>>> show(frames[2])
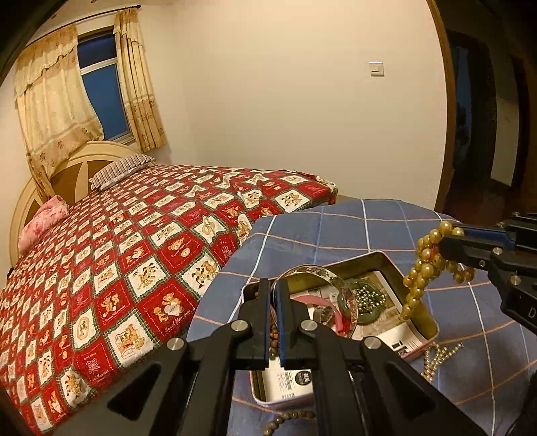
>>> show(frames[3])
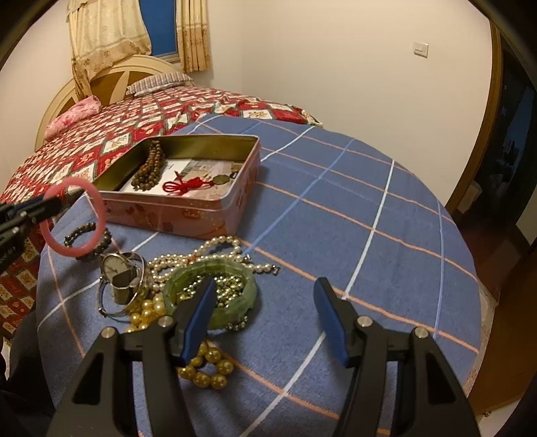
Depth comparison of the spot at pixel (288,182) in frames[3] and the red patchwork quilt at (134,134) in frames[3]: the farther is the red patchwork quilt at (134,134) in frames[3].
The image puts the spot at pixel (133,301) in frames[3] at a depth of 128mm.
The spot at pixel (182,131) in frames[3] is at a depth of 373mm.
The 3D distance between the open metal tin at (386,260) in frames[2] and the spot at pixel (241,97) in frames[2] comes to 1769mm.
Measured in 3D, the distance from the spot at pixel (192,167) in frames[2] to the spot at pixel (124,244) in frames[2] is 784mm.
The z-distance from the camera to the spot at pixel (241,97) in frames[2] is 1493mm.
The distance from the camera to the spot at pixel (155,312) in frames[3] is 125mm.
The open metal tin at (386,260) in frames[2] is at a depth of 249mm.
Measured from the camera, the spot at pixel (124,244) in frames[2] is 459mm away.
